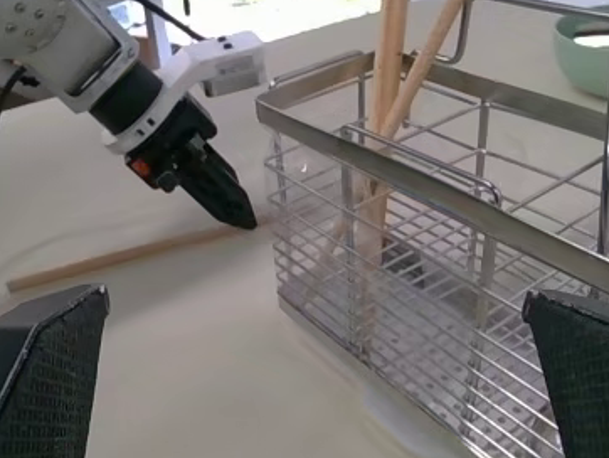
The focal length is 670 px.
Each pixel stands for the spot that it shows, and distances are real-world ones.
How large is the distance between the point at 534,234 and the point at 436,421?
126 mm

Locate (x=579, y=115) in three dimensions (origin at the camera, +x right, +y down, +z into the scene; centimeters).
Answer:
(10.6, -4.4, 27.7)

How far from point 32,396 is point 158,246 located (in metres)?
0.40

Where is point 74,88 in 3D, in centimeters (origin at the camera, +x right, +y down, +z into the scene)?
(-13.2, -8.1, 37.4)

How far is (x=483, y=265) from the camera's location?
232 mm

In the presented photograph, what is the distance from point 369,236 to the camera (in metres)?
0.30

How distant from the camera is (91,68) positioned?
0.37m

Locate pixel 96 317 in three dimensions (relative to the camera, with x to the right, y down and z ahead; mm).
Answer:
(-31, 13, 95)

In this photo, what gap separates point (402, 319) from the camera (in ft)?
1.05

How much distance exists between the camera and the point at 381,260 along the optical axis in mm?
313

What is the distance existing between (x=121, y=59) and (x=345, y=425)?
9.28 inches

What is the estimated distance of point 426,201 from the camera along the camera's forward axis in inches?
9.66

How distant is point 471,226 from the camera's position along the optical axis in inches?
9.13

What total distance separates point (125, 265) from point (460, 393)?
0.818 feet

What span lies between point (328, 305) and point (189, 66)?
165 millimetres

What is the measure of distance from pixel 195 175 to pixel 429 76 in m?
0.16

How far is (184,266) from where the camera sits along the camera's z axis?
0.45 meters

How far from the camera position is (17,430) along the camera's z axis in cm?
6.3
